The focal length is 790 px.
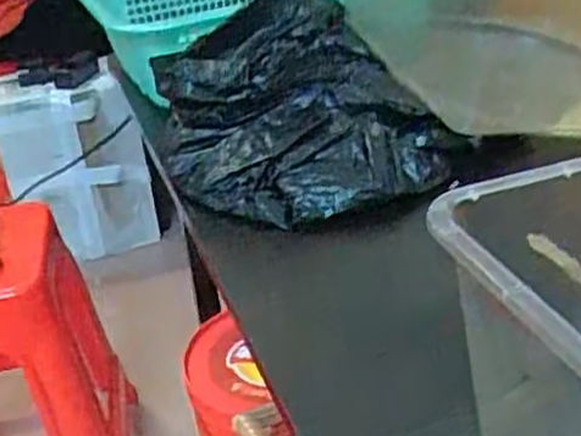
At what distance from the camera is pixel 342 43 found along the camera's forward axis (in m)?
0.74

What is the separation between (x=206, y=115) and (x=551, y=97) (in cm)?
41.5

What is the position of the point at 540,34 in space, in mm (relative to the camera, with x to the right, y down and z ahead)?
(263, -193, 844)

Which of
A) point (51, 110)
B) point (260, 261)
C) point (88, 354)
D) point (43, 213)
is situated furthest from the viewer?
point (51, 110)

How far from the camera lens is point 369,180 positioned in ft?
2.01

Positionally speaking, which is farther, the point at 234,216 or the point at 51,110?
the point at 51,110

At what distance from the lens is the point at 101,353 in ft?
4.30

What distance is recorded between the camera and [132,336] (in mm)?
1651

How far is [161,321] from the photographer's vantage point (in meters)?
1.65

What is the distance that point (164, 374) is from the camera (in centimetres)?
165.3

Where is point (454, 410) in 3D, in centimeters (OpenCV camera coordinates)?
(8.1, 9.5, 38.8)

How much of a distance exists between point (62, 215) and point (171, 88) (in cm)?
121.6

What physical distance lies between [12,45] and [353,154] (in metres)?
1.29

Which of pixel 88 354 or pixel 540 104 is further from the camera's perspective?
pixel 88 354

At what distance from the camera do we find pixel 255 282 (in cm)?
61.2

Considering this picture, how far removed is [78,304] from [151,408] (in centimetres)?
49.6

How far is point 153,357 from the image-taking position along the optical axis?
163.9 centimetres

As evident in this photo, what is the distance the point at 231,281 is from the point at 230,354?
18.28 inches

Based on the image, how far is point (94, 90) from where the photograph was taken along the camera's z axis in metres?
1.64

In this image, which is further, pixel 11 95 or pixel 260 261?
pixel 11 95

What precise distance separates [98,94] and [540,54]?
3.375ft

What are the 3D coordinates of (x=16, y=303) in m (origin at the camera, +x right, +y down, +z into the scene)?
(-0.361, 0.113, 1.029)

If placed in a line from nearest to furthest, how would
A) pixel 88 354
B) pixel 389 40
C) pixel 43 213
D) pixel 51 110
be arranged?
pixel 389 40, pixel 43 213, pixel 88 354, pixel 51 110
